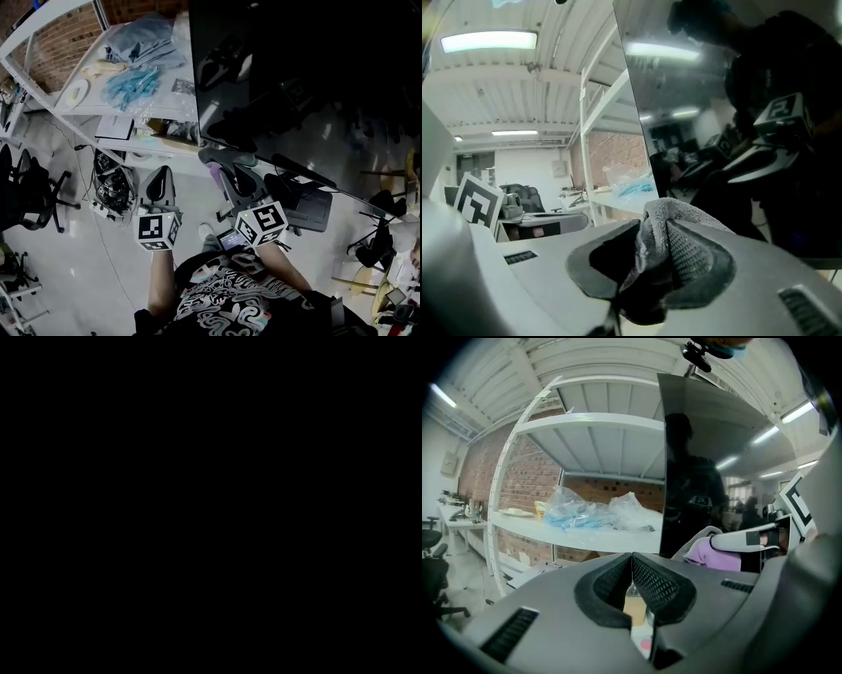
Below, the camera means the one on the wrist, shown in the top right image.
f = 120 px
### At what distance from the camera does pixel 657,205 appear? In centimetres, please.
~10.6 centimetres

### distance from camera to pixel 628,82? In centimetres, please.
~35.7 centimetres

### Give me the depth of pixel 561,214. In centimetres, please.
~18.0 centimetres

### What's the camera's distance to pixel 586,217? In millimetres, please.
~203 millimetres

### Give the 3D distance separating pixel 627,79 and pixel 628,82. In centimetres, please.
~1.3 centimetres

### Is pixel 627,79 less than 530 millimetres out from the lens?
yes

